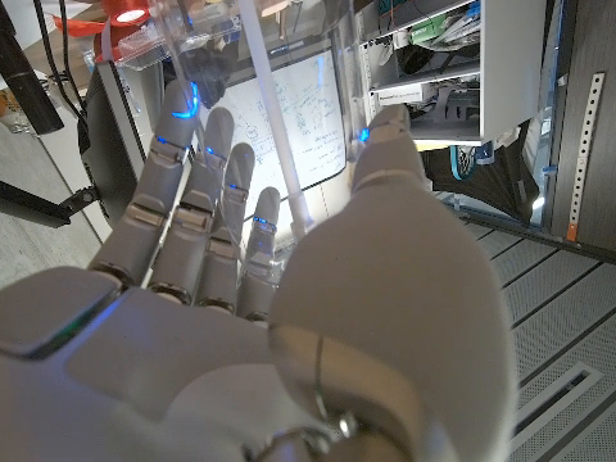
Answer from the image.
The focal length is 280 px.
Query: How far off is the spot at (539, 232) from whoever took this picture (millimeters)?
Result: ~2113 millimeters
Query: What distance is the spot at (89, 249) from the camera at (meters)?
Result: ~1.608 meters
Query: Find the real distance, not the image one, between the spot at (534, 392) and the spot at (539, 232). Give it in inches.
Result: ~44.2 inches
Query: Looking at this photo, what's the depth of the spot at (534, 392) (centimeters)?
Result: ~136.4 centimeters
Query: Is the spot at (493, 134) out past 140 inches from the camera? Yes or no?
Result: No
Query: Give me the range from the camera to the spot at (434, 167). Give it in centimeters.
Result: ~238.8 centimeters
